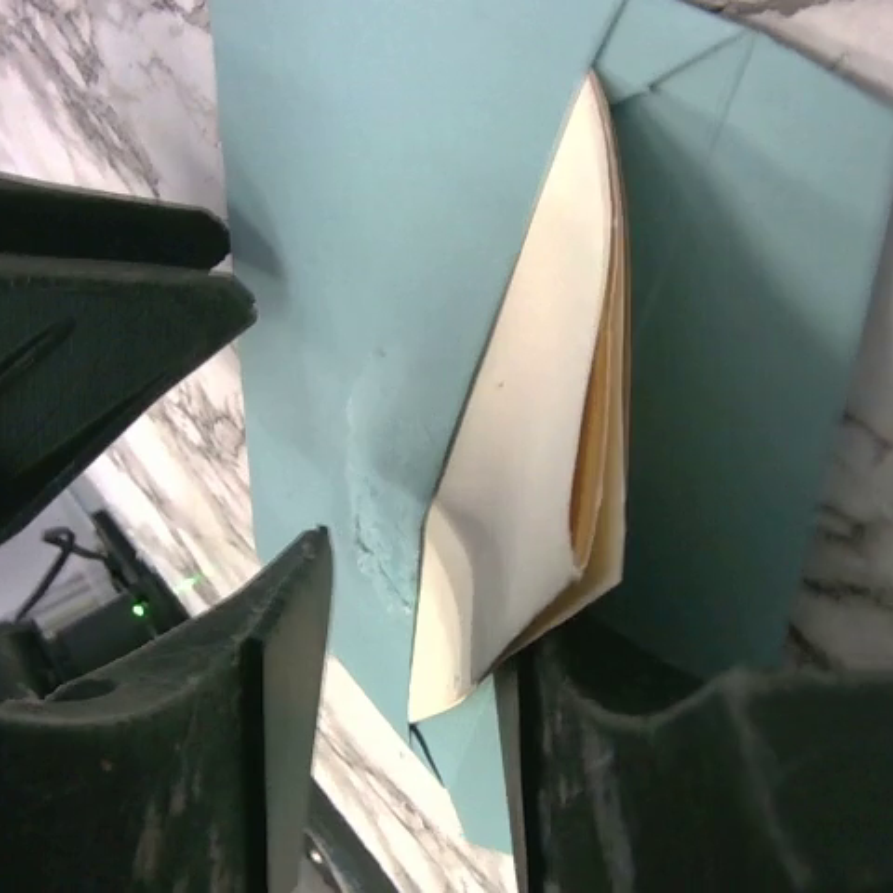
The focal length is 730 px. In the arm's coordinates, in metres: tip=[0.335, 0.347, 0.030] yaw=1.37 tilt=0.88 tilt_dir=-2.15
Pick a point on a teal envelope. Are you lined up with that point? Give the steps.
Teal envelope: pixel (391, 125)
Where the gripper would land if lowered straight down: (434, 532)
Error right in the picture ≈ -0.014 m
Error up in the picture ≈ 0.077 m
Picture right, in the arm's axes = (cos(yaw), sin(yaw)) = (cos(1.37), sin(1.37)) = (0.199, 0.980)
Picture up, in the arm's axes = (-sin(yaw), cos(yaw)) = (-0.980, 0.199)
Move = error right × picture right + error up × picture up = -0.014 × (0.199, 0.980) + 0.077 × (-0.980, 0.199) = (-0.078, 0.002) m
Goal = tip + move = (0.335, 0.347) + (-0.078, 0.002) = (0.257, 0.349) m
Length of the move = √((-0.078)² + 0.002²) = 0.078 m
Lined up (within 0.02 m)? 0.078 ≥ 0.02, so no
